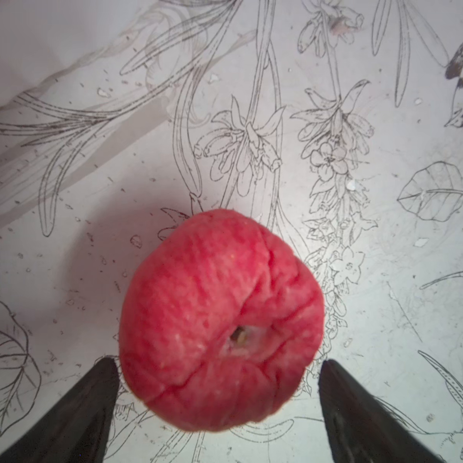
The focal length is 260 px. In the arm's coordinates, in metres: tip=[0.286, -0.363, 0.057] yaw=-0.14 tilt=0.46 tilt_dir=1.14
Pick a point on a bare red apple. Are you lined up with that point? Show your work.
Bare red apple: pixel (221, 321)
Spot straight below the gripper: (220, 373)
Offset right in the picture ≈ -0.003 m
Offset up in the picture ≈ 0.026 m
Picture right, in the arm's axes = (cos(yaw), sin(yaw)) = (cos(-0.14), sin(-0.14)) = (0.990, -0.140)
Picture up, in the arm's axes = (-sin(yaw), cos(yaw)) = (0.140, 0.990)
Move = offset right · picture right + offset up · picture up = -0.003 · (0.990, -0.140) + 0.026 · (0.140, 0.990) = (0.001, 0.026) m
Target = tip + move = (0.286, -0.363) + (0.001, 0.026) = (0.287, -0.337) m
Distance to move = √(0.001² + 0.026²) = 0.026 m
Lined up (within 0.02 m)? 0.026 ≥ 0.02, so no
